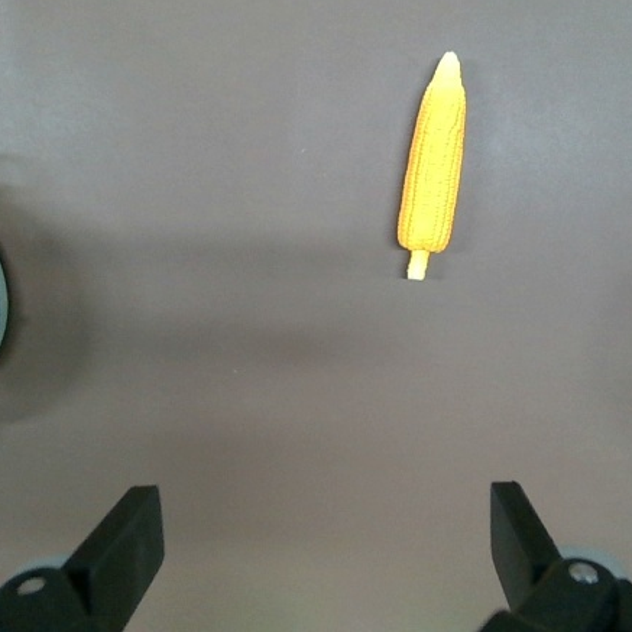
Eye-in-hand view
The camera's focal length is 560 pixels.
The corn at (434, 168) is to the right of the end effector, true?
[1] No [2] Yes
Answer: 2
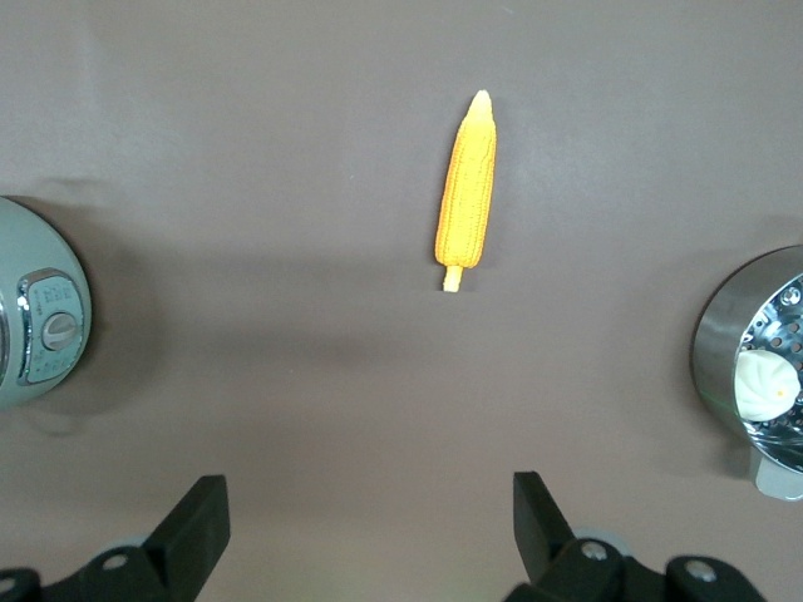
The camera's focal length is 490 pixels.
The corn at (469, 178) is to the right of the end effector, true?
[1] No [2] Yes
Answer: 2
